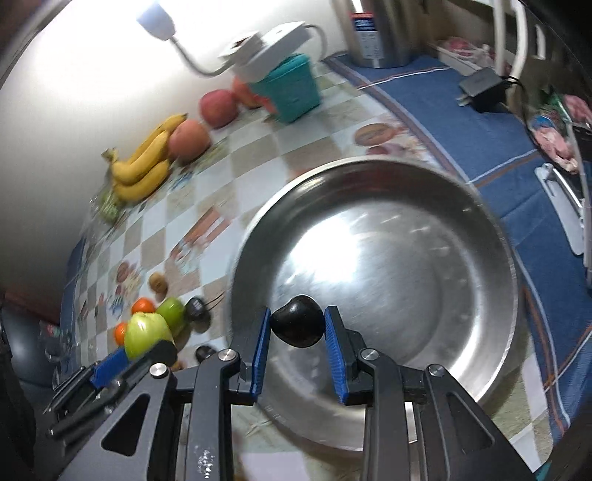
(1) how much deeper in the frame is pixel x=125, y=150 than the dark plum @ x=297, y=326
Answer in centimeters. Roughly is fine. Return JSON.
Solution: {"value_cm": 28}
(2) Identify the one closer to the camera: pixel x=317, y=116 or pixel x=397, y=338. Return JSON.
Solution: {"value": "pixel x=397, y=338"}
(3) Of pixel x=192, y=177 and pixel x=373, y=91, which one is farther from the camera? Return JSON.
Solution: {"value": "pixel x=192, y=177"}
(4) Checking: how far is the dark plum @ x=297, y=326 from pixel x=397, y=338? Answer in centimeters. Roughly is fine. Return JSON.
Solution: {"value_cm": 9}
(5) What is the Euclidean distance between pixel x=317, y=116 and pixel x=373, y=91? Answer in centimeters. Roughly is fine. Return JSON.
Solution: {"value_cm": 10}
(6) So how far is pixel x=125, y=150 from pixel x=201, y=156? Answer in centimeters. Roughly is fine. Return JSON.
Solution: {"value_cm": 27}
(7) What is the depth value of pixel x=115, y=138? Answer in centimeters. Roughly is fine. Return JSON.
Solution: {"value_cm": 36}
